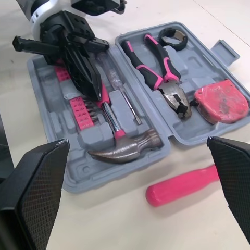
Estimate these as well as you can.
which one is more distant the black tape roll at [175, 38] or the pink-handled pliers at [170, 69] The black tape roll, by depth.
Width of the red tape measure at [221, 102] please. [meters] My estimate is 0.059 meters.
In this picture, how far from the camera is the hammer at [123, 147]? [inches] That's 8.4 inches.
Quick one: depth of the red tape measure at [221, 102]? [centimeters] 24.6 centimeters, roughly.
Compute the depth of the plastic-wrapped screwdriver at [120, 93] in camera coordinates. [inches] Depth: 10.2 inches.
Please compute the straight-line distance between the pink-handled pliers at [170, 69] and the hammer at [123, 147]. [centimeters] That's roughly 13.2 centimeters.
